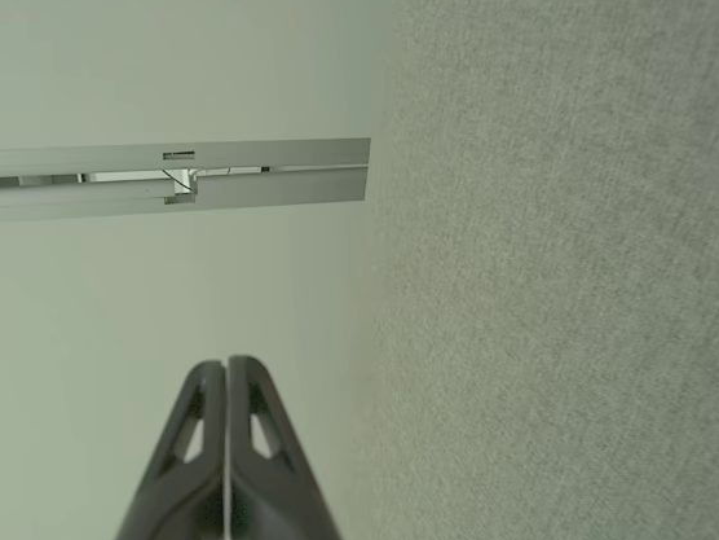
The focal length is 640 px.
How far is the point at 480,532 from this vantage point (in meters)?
0.290

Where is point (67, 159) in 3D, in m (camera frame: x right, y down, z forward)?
(-0.319, -0.125, 0.667)

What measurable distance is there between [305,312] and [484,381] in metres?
0.562

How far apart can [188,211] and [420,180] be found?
43.9cm

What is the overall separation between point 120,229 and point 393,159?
43.8cm

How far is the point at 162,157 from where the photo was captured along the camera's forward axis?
2.278ft

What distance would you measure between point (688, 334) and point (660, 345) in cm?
1.0

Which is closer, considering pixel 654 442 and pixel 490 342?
pixel 654 442

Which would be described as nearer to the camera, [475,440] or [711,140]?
[711,140]

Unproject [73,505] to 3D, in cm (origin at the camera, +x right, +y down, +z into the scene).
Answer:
(-43.6, 36.5, 89.6)

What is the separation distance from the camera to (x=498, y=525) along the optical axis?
277mm

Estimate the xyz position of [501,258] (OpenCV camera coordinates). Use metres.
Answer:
(0.054, -0.004, 0.274)

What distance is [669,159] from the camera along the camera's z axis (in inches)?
7.57

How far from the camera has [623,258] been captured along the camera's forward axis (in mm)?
208

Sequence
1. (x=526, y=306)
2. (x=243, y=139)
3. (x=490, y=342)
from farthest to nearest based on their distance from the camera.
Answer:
(x=243, y=139) > (x=490, y=342) > (x=526, y=306)

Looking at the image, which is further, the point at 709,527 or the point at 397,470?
the point at 397,470

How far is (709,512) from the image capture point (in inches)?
7.07

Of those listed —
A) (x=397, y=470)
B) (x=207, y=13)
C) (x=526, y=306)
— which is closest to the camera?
(x=526, y=306)

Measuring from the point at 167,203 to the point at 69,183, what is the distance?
0.115 metres

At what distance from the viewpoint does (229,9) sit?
647mm

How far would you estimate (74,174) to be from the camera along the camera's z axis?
685 mm

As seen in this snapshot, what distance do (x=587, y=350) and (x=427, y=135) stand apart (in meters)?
0.158

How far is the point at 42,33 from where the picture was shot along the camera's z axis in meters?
0.606
